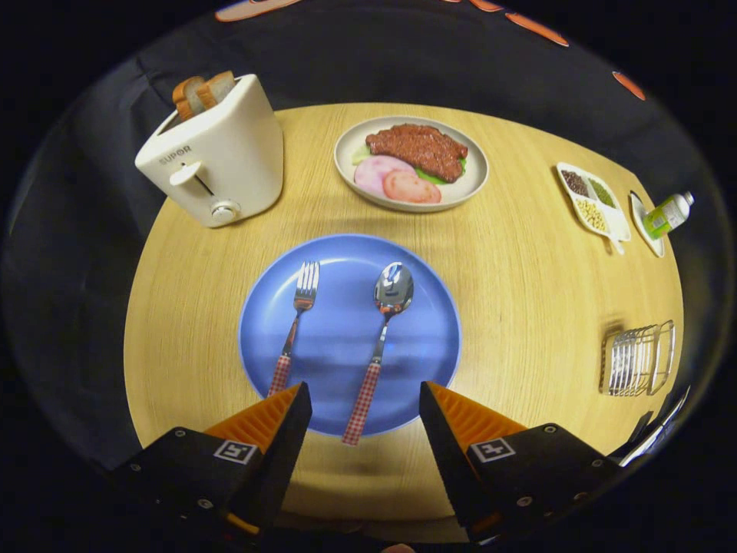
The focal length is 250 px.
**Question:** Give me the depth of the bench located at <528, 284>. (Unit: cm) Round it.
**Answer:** 25 cm

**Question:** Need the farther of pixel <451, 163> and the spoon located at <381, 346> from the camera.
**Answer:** pixel <451, 163>

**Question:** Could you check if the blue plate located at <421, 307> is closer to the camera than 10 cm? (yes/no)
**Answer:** no

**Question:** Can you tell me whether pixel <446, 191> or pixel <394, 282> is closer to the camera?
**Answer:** pixel <394, 282>

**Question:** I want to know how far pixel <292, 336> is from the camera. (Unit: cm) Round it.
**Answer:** 23 cm

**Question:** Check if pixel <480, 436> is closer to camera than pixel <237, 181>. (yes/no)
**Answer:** yes

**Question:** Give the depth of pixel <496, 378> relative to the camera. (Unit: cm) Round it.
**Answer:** 22 cm

